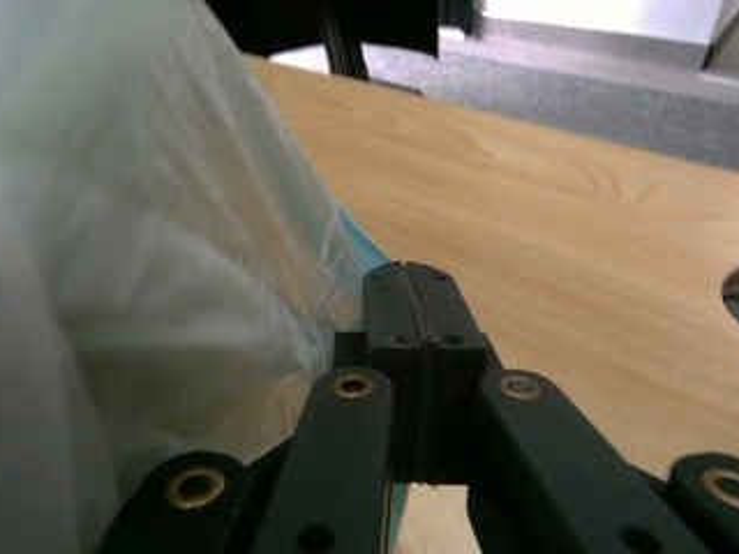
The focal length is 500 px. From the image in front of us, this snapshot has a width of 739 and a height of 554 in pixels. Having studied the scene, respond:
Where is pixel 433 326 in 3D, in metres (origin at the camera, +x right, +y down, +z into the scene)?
(0.011, 0.009, 0.089)

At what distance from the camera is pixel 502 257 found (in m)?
0.277

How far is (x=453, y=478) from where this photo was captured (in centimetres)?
8.3

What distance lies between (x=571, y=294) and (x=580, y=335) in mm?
25

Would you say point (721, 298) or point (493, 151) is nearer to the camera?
point (721, 298)

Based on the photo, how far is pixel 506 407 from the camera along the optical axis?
0.225 feet

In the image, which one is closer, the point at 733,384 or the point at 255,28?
the point at 733,384

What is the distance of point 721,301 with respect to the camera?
23.6cm

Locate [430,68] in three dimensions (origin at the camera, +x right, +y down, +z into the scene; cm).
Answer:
(20.5, -70.2, 168.4)

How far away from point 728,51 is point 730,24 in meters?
0.091

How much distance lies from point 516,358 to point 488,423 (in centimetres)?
17.4

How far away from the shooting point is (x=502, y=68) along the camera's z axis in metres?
1.598

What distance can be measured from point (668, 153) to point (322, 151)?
1.134m

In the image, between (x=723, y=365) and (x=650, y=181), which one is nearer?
(x=723, y=365)

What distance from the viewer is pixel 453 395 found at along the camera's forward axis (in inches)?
3.21

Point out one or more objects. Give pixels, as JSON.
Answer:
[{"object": "bag", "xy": [47, 287]}]

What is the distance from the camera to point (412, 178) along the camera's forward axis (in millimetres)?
336

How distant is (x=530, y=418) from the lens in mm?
66
